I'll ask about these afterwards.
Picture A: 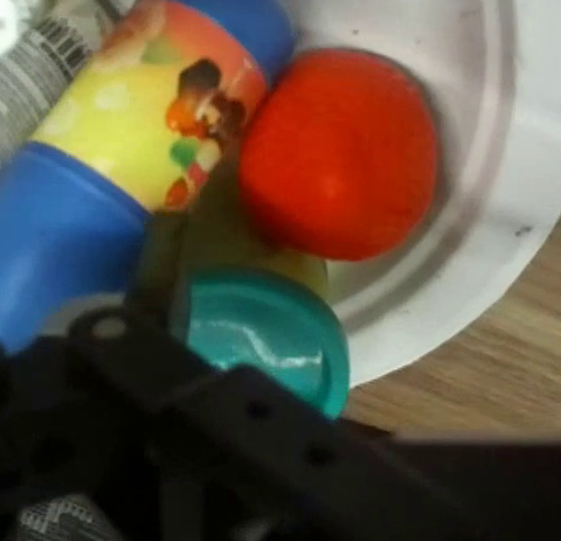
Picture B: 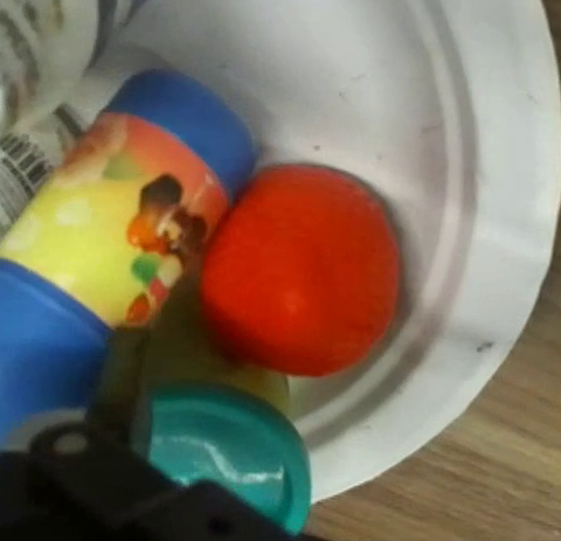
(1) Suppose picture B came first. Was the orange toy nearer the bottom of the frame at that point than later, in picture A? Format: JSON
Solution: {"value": "yes"}
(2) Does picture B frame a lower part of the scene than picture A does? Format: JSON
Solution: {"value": "no"}
